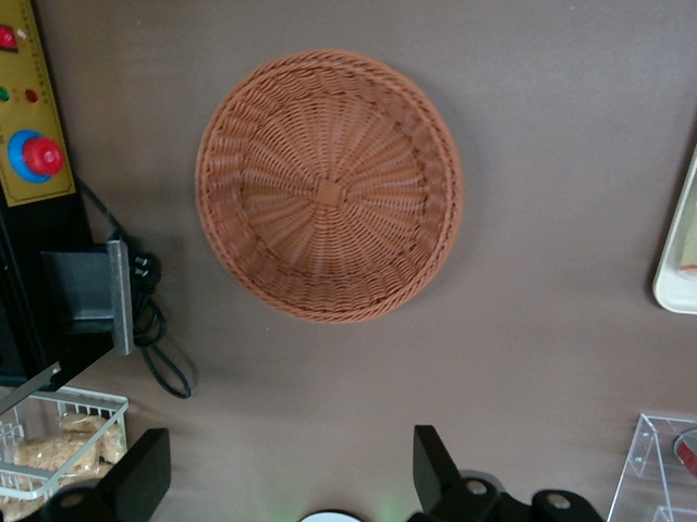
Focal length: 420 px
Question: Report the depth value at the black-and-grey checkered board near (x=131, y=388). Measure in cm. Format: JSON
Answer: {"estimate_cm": null}

Question: Point to the bare basket. Format: JSON
Answer: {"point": [328, 184]}

Question: I need to know if the tray near (x=674, y=259) is closer than 30 cm to the camera. Format: JSON
Answer: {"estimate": false}

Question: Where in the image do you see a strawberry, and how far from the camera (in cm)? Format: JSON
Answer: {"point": null, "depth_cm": null}

Question: What depth does the camera see the spot at (x=307, y=131) at in cm? Format: JSON
Answer: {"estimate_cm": 47.0}

Question: How far is the spot at (x=412, y=72) from me, looking through this camera in cm? Format: JSON
Answer: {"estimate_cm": 44.8}

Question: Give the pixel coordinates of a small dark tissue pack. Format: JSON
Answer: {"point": null}

